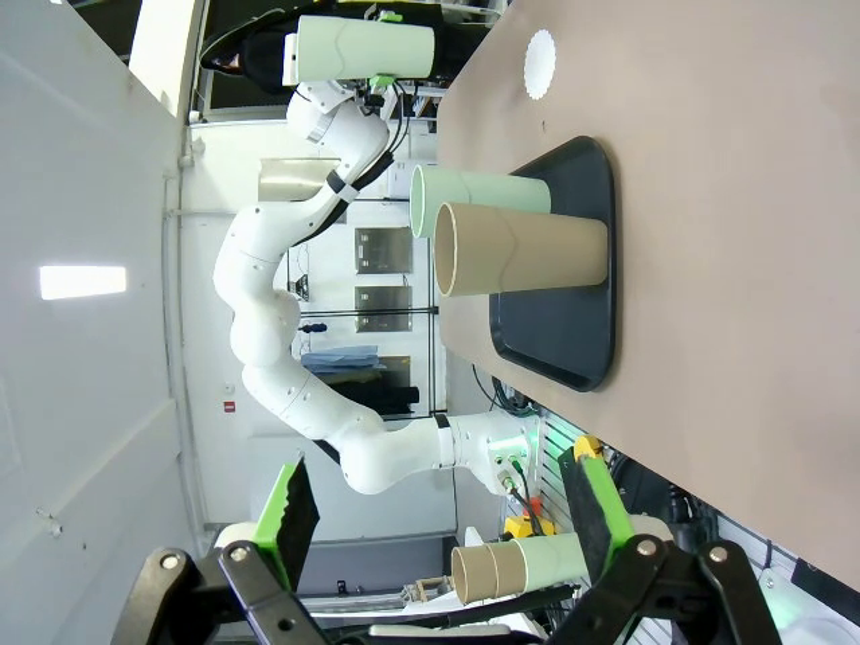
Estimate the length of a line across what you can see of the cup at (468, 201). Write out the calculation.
Physical span ≈ 17.0 cm
Edges: (410, 201), (550, 201)
Apparent span = 550 − 410 = 140 px
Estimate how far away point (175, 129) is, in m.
3.841
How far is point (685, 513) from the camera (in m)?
0.479
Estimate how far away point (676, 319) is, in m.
0.356
